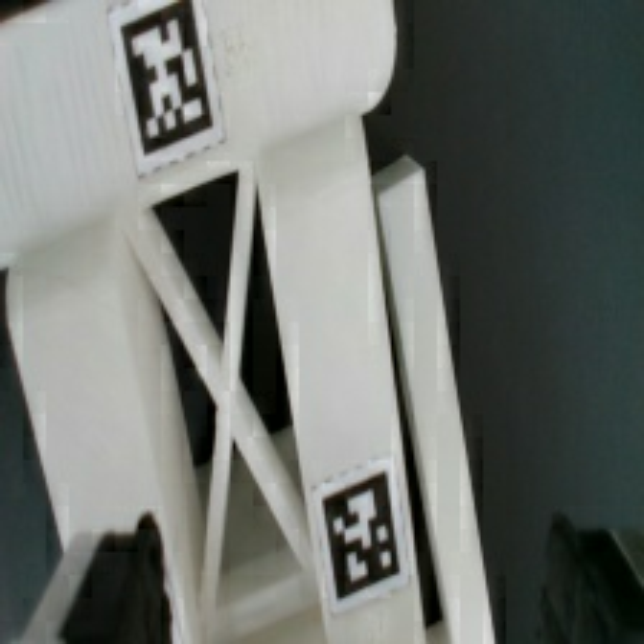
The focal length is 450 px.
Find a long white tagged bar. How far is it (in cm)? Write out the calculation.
Position in the image: (314, 188)
Edges: (290, 390), (393, 378)
Apparent span = √((393 − 290)² + (390 − 378)²) = 104 px
True span ≈ 3.0 cm
Distance from the camera = focal length × true span ÷ apparent span = 450 × 3.0 ÷ 104 = 13.0 cm
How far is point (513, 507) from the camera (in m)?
0.253
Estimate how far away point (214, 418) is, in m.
0.232
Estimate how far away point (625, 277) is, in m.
0.237
